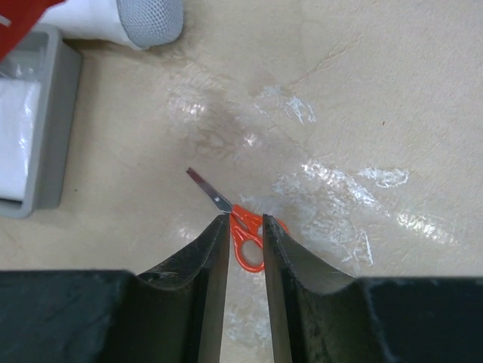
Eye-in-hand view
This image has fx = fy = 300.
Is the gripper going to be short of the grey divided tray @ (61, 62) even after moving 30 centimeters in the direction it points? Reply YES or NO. NO
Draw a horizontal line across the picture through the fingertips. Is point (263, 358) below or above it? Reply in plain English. In the picture, point (263, 358) is below the fingertips.
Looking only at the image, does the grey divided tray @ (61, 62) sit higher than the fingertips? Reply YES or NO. YES.
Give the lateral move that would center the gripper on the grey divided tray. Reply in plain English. Maybe 13.9 centimeters left.
